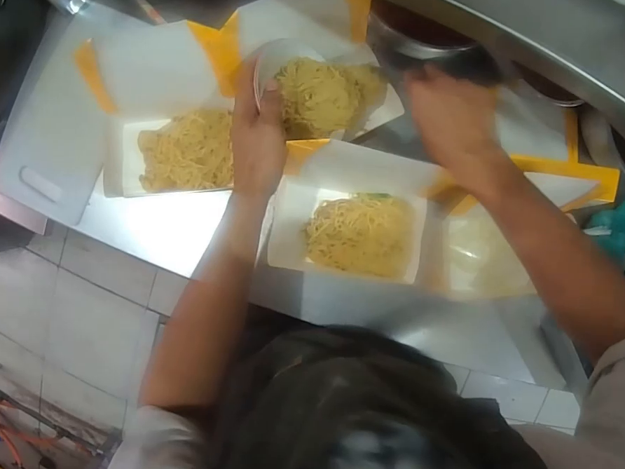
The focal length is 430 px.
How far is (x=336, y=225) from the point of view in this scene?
0.600 m

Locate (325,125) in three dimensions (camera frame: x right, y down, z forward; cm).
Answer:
(1.5, -13.8, 53.7)

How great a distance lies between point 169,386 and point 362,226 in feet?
1.098

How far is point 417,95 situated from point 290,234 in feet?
0.911

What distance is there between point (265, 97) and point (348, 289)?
292 millimetres

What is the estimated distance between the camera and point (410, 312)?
628 mm

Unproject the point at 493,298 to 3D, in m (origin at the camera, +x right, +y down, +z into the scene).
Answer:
(0.281, 0.102, 0.626)

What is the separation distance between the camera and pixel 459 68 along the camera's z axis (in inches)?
24.37

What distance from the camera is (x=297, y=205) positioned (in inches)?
23.61

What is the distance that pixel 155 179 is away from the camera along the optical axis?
587 mm

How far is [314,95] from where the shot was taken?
20.89 inches

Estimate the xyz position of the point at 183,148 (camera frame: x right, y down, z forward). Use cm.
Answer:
(-18.3, -11.6, 57.6)

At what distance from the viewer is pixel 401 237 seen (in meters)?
0.586

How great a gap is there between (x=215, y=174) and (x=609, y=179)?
1.845 feet

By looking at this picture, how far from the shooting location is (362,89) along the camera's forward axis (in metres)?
0.561

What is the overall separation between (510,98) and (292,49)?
359 millimetres

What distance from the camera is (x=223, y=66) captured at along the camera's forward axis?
48.2 centimetres
